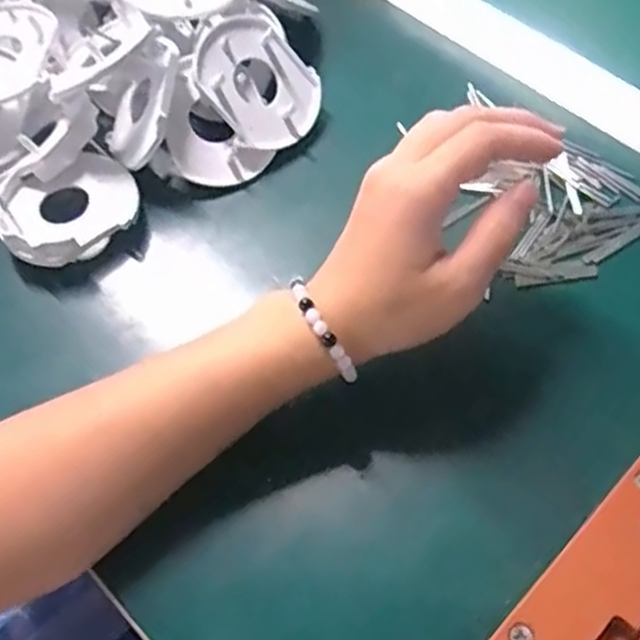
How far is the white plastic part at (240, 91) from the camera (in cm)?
40.2
